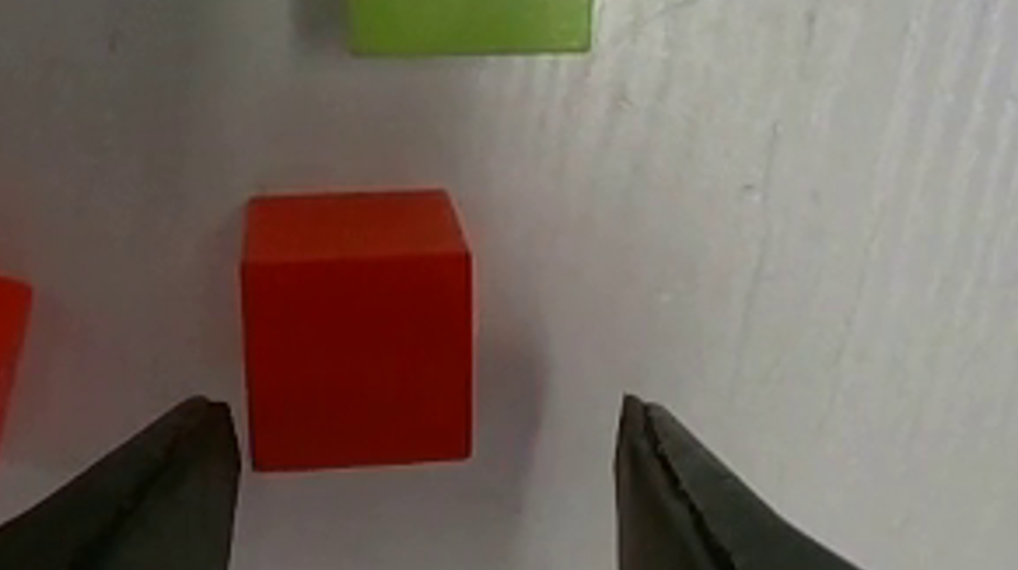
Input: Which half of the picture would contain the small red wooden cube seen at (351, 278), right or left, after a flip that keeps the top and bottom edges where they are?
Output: right
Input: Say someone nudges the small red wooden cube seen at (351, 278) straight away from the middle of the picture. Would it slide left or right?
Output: left
